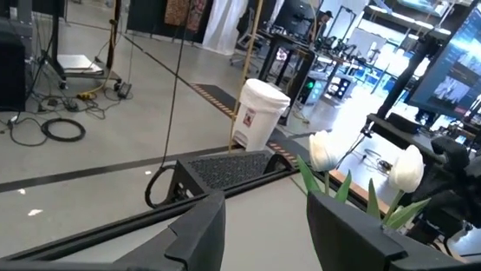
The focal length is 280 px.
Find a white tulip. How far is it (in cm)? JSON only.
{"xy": [325, 155], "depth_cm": 30.7}
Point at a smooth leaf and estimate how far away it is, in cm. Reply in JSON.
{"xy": [311, 181], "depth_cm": 31.4}
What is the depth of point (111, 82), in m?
2.869
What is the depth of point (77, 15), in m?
4.172
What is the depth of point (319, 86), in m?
4.673
